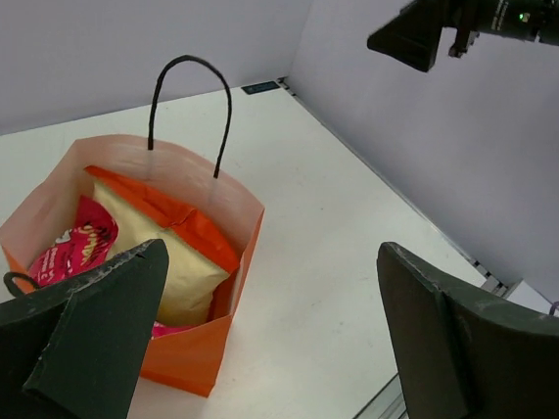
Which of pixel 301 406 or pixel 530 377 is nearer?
pixel 530 377

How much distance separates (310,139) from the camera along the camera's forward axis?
0.89 meters

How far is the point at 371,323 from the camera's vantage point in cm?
61.9

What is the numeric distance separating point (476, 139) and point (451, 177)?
0.10 meters

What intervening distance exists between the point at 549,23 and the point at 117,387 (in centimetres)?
40.1

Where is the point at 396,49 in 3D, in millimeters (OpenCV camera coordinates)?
(122, -166, 395)

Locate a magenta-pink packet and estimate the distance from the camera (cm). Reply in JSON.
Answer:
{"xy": [74, 246], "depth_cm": 34.7}

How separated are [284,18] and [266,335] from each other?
70.7cm

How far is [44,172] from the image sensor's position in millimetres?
643

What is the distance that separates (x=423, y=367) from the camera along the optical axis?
0.326 feet

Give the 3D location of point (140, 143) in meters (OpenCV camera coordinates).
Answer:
(-0.138, -0.066, 0.381)

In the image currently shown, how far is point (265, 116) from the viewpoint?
0.90 m

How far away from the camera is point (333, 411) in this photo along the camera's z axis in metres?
0.52

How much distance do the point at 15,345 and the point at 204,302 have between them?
0.959 ft

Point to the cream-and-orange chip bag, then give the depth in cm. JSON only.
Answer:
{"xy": [189, 277], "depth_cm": 33.5}

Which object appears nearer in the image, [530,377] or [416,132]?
[530,377]

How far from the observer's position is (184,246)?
34.2 centimetres

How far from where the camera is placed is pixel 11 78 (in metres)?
0.63

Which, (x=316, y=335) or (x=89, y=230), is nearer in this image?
(x=89, y=230)
